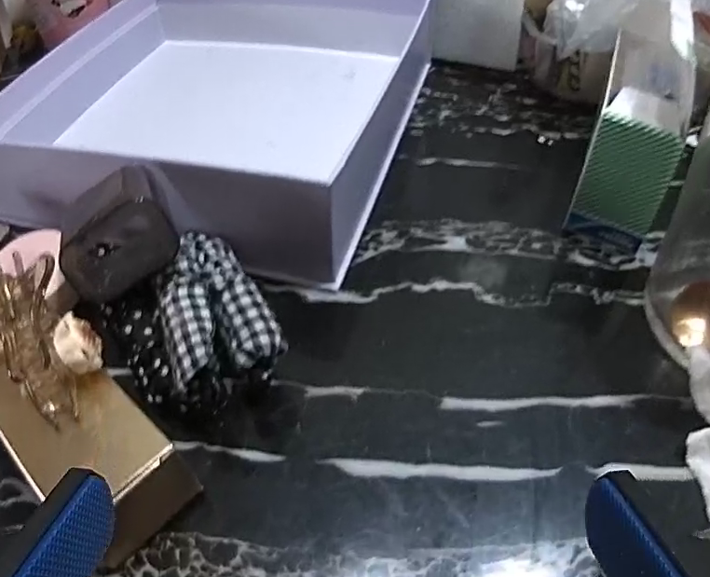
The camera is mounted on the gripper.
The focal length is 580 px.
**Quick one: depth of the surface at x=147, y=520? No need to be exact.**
7 inches

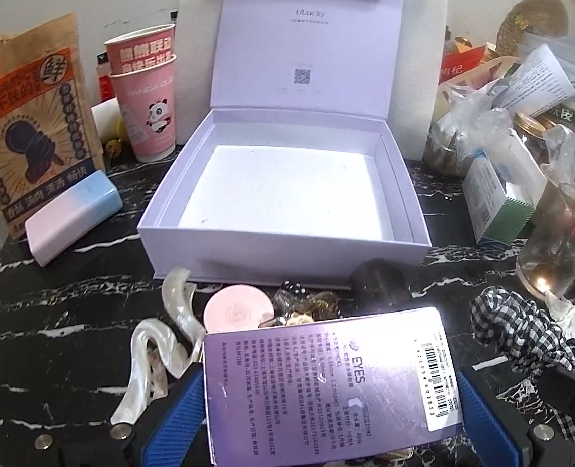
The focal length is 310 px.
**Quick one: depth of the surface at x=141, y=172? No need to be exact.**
15 inches

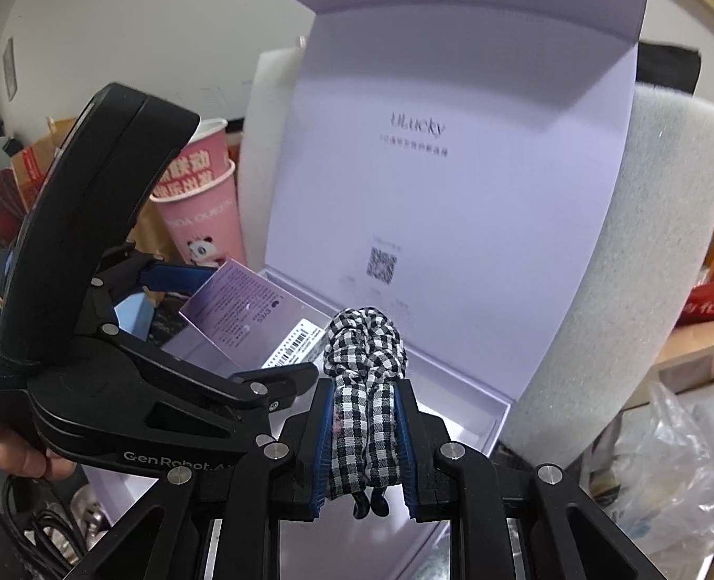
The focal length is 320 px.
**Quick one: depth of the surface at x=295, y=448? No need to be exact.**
3 inches

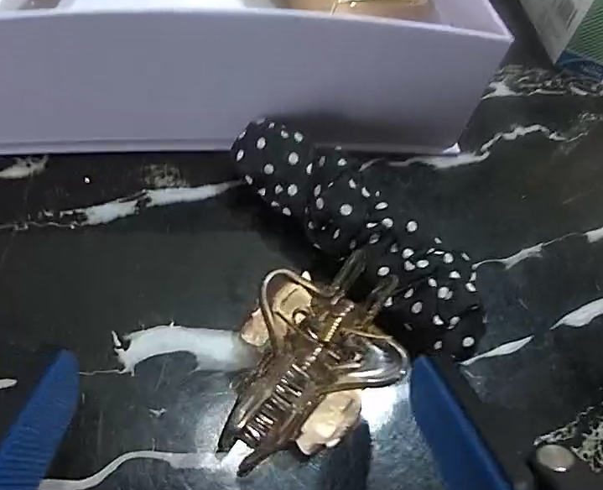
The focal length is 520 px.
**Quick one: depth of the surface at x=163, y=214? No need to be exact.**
6 inches

